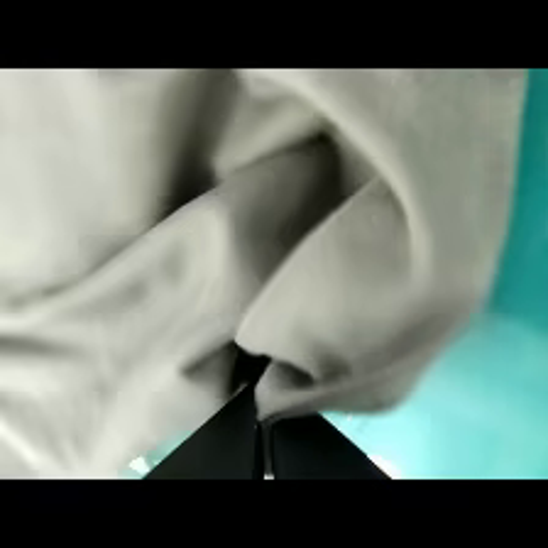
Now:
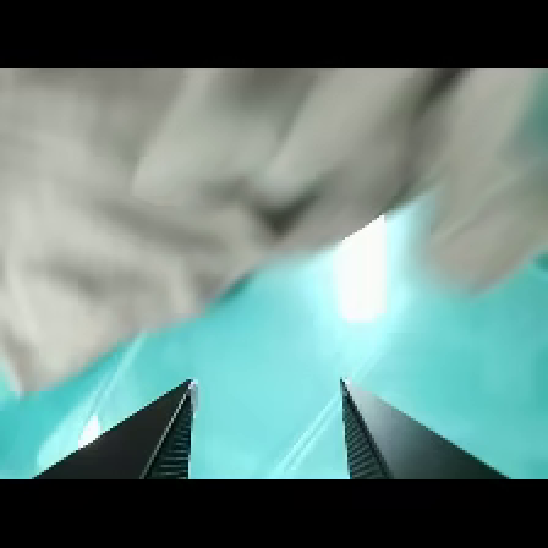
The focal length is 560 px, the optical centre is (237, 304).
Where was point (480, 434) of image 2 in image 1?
out of view
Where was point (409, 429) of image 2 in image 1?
on the gripper
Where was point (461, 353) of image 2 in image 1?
out of view
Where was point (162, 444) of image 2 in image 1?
on the gripper
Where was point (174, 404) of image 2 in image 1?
on the gripper
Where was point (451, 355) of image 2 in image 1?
out of view
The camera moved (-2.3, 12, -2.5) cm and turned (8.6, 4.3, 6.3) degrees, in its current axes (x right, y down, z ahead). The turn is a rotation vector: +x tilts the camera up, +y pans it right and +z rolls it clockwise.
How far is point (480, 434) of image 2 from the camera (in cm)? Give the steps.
Same point in image 1: out of view, so can't triangulate
Depth by eye ≈ 25.4 cm
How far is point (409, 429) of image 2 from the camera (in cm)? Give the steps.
Same point in image 1: it moves with the camera, so can't triangulate
Depth by eye ≈ 12.8 cm
